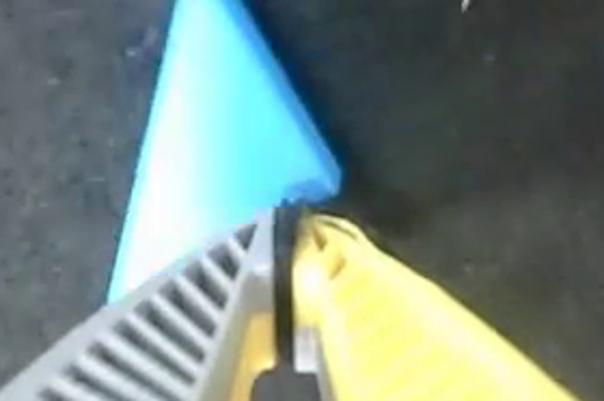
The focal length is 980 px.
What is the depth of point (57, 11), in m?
0.122
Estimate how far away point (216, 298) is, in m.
0.109
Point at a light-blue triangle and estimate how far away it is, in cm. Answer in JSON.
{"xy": [218, 117], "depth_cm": 11.8}
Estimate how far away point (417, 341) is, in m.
0.102
